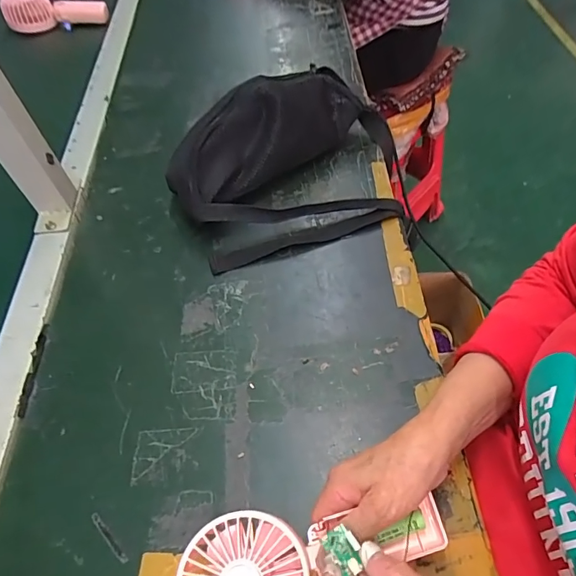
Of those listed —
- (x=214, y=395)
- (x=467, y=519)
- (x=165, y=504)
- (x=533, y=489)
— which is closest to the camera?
(x=533, y=489)

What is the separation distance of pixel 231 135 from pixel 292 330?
9.63 inches

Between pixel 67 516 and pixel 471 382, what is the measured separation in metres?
0.344

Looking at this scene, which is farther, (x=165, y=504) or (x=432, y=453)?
(x=165, y=504)

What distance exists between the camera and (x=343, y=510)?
28.9 cm

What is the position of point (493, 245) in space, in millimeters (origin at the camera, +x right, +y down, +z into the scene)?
(680, -133, 1401)

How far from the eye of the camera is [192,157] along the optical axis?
0.533m

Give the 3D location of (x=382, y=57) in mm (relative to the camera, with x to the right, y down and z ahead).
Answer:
(217, -500, 1036)

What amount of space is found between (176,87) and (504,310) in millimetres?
668

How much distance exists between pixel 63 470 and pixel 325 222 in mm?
379

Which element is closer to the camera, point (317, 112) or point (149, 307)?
point (149, 307)

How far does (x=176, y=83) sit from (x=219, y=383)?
581 millimetres

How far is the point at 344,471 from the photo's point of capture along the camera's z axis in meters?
0.289

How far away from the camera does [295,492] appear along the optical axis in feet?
1.125

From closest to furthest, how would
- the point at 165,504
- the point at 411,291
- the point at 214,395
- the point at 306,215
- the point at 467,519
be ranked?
1. the point at 467,519
2. the point at 165,504
3. the point at 214,395
4. the point at 411,291
5. the point at 306,215

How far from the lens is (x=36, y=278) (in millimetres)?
519

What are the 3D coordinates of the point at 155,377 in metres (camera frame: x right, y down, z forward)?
(-0.128, 0.091, 0.429)

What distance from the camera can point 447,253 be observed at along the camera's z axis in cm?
139.5

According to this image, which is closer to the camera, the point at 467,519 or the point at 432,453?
the point at 432,453

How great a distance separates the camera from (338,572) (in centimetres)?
24.2

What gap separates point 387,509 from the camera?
0.262 metres

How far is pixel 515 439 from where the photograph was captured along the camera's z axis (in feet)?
1.051

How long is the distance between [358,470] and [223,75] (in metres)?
0.714
